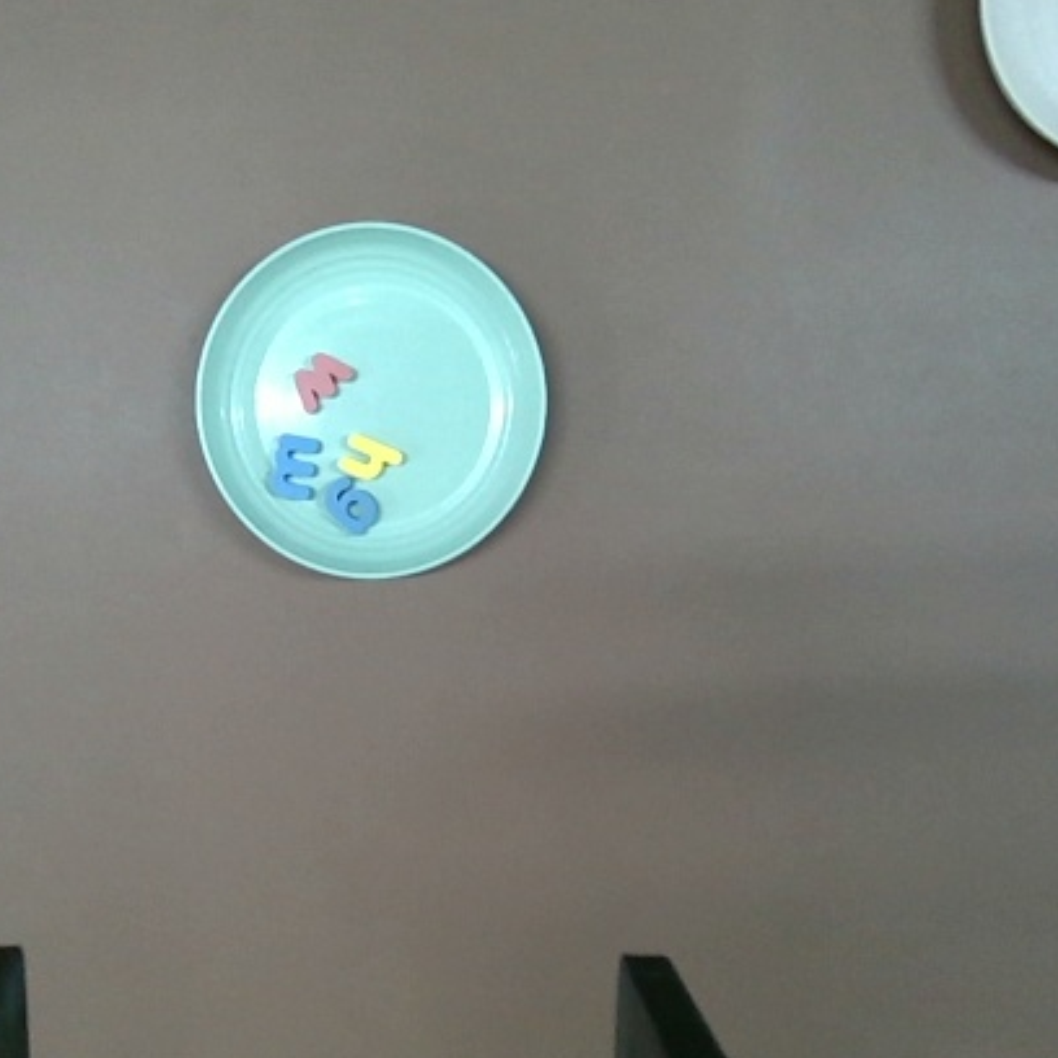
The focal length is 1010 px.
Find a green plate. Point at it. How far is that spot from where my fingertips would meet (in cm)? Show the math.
Where the fingertips would meet: at (323, 1005), depth ≈ 16.4 cm
Green plate: at (444, 278), depth ≈ 57.6 cm
Ahead = object depth - fingertip depth = 57.6 - 16.4 = 41.2 cm
Right of the fingertips ≈ 4.4 cm
Down from the fingertips ≈ -26.1 cm
Straight-line distance = √(ahead² + right² + down²) = √(41.2² + 4.4² + (-26.1)²) = 49.0 cm
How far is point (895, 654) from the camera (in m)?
0.619
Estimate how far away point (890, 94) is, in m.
0.570
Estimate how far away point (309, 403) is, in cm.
59.1
